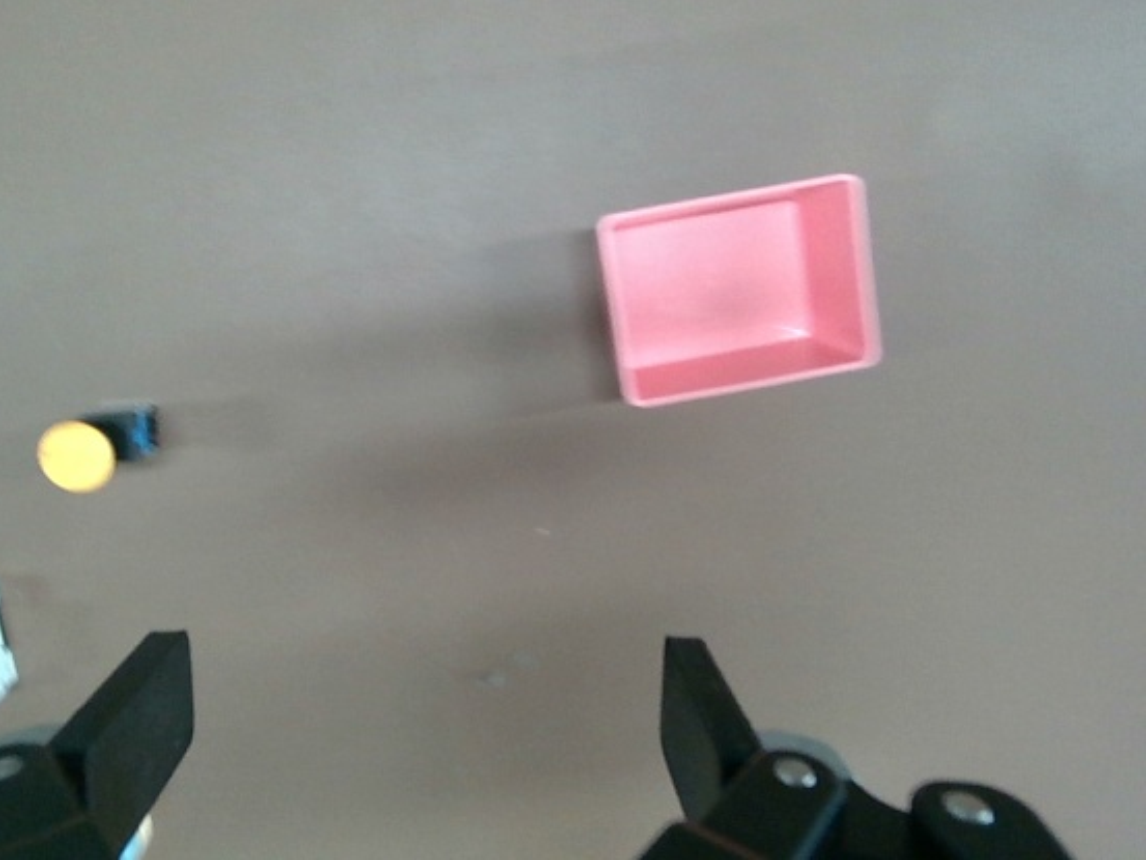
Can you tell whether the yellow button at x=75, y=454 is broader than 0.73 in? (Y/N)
Y
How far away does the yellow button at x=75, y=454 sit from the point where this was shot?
Estimated at 0.439 m.
